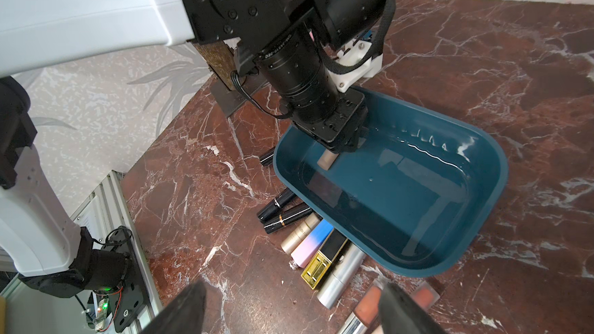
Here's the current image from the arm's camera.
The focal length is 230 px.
Would pushing the beige lipstick seen at (328, 161) toward the gripper mean moving it rightward in the camera's view? Answer: no
If the image were mirrored left to right before planning, on which side, right or left, would the storage box seen at (495, 177) appear? Answer: left
Would you agree or disagree that, from the camera's view, the beige lipstick seen at (328, 161) is not on the gripper's right? Answer: disagree
